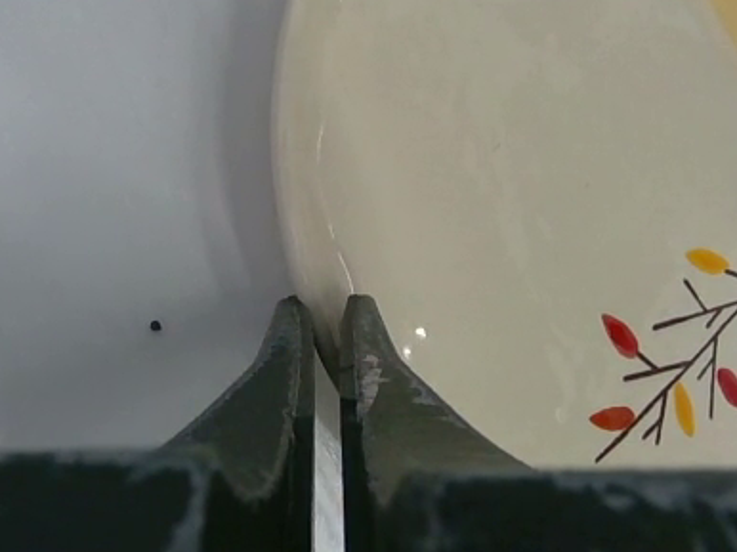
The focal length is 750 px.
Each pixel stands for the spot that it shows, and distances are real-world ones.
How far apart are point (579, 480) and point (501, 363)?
0.130 m

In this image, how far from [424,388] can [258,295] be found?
5.7 centimetres

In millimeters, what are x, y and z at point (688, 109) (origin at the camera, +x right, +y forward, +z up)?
(80, 192, 42)

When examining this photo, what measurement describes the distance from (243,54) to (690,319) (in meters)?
0.124

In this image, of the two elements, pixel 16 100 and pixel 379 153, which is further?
pixel 379 153

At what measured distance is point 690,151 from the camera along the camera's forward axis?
7.53 inches

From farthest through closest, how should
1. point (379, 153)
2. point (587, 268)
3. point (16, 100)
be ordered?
point (587, 268)
point (379, 153)
point (16, 100)

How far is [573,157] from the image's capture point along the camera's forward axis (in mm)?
175

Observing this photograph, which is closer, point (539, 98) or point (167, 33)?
point (167, 33)

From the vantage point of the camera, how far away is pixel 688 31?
0.193 metres

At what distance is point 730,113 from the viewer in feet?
0.650

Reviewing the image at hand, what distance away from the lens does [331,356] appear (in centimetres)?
11.2

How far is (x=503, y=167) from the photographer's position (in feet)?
0.546

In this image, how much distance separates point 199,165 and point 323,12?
4.1 centimetres

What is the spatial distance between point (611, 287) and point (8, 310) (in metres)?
0.128

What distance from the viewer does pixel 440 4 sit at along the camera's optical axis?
0.532ft

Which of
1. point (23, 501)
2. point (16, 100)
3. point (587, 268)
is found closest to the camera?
point (23, 501)

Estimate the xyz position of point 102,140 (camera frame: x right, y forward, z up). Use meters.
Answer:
(-0.050, 0.137, 0.025)

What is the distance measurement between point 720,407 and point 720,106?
7.7 centimetres

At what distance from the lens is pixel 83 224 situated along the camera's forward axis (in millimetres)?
134

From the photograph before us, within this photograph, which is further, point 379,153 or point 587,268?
point 587,268

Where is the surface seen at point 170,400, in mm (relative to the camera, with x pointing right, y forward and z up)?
(-37, 139, -23)

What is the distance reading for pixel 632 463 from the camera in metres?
0.179
